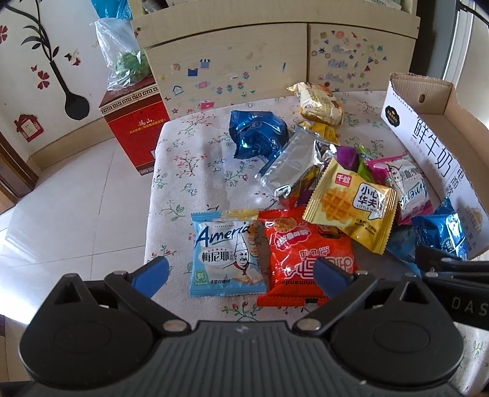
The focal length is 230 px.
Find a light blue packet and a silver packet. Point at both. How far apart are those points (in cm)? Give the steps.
Light blue packet: pixel (225, 267), depth ≈ 20.4 cm
Silver packet: pixel (308, 151), depth ≈ 21.5 cm
Difference in the image plane ≈ 13.8 cm
Depth difference = 21.5 - 20.4 = 1.1 cm
Distance = sqrt(difference in the image plane^2 + depth difference^2) = sqrt(13.8^2 + 1.1^2) = 13.8 cm
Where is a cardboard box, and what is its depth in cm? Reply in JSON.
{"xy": [425, 103], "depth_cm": 29.0}
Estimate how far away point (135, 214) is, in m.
0.64
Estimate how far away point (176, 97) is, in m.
0.36
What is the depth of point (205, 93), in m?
0.36
